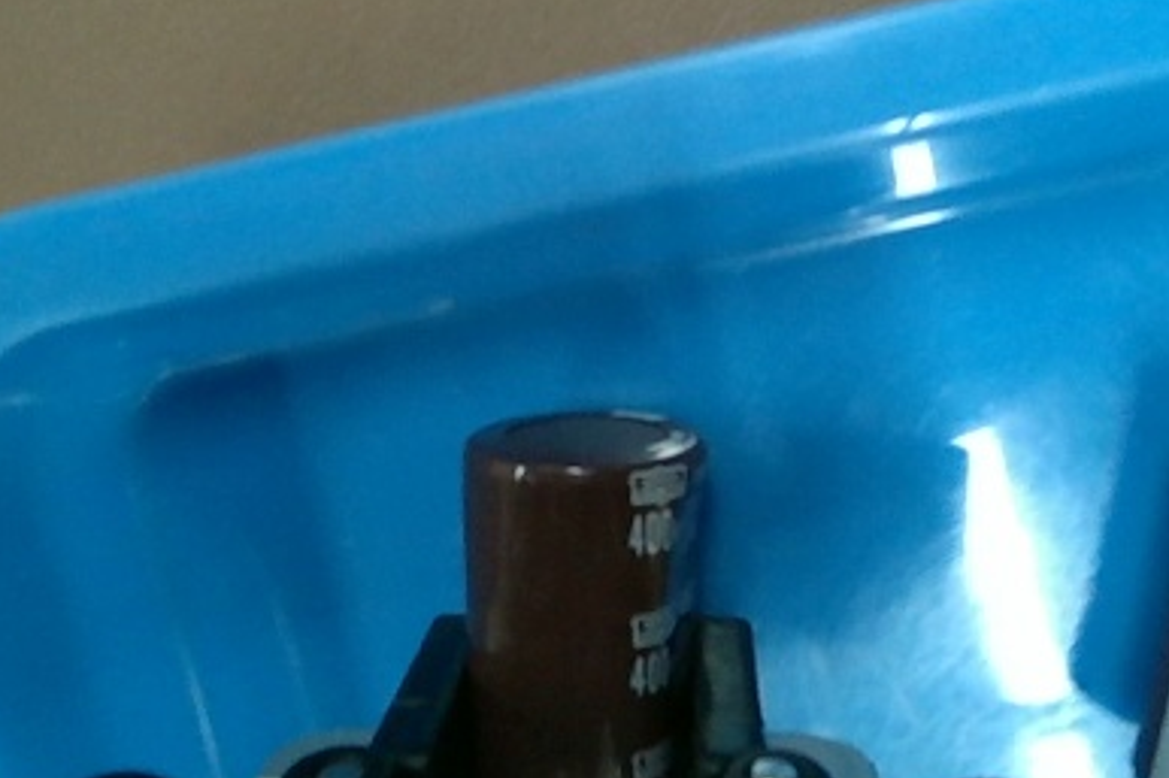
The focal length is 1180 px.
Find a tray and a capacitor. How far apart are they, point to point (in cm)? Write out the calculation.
Tray: at (46, 425), depth ≈ 14.3 cm
Capacitor: at (582, 682), depth ≈ 13.2 cm
Difference across the image ≈ 7.2 cm
Depth difference = 14.3 − 13.2 = 1.1 cm
Straight-line distance = √(difference across the image² + depth difference²) = √(7.2² + 1.1²) = 7.3 cm
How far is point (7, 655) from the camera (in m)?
0.14
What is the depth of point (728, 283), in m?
0.15
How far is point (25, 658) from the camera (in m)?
0.15
